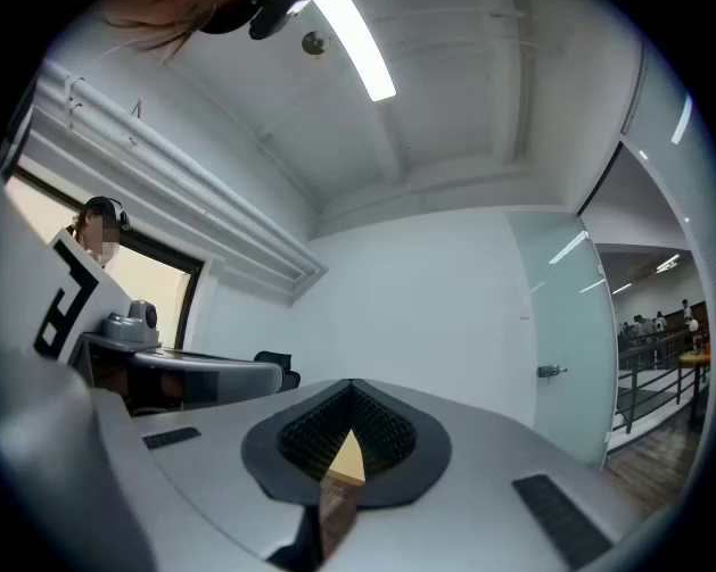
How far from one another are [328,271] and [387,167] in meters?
1.455

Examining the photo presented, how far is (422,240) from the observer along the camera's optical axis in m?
1.568

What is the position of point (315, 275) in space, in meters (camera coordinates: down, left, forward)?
(-0.120, 0.490, 1.970)

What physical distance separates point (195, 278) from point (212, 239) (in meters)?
0.381

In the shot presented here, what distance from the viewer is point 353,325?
158.5cm

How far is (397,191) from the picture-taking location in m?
2.032

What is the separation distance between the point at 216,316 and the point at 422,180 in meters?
2.668

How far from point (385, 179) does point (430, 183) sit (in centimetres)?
58.3

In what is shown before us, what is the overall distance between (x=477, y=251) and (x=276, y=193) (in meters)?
2.203

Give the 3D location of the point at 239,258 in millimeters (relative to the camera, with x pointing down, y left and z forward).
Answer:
(-264, 1106, 1418)

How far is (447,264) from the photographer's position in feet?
4.611

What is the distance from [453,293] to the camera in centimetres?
131.3

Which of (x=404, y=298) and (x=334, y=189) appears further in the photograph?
(x=334, y=189)

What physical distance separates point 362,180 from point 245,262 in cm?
183.8

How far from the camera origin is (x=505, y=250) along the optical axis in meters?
1.219

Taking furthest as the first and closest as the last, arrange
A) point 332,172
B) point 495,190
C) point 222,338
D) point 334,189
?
point 334,189 → point 332,172 → point 495,190 → point 222,338

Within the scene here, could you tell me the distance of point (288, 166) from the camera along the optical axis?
190.4 cm

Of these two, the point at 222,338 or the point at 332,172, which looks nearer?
the point at 222,338

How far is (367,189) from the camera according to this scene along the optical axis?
225.3 cm

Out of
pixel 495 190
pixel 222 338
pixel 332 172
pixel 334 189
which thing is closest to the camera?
pixel 222 338

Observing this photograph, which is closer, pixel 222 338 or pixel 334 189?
pixel 222 338

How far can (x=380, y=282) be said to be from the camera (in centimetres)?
161.2

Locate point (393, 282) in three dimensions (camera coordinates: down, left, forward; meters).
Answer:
(-0.031, -0.323, 1.561)
